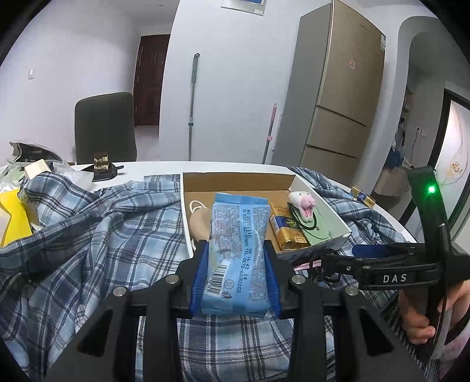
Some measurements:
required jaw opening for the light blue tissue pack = 3.4 cm
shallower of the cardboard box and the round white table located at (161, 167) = The cardboard box
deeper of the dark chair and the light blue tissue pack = The dark chair
